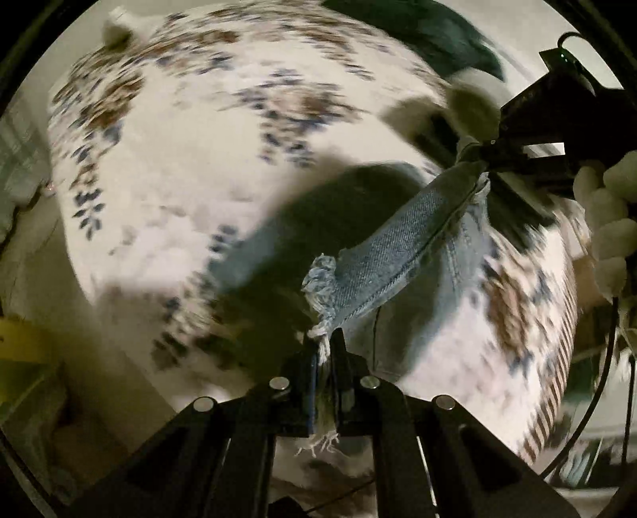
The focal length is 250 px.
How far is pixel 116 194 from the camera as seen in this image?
17.0 centimetres

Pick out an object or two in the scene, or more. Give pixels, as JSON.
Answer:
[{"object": "floral blanket", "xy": [171, 167]}, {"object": "dark garment", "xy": [430, 36]}]
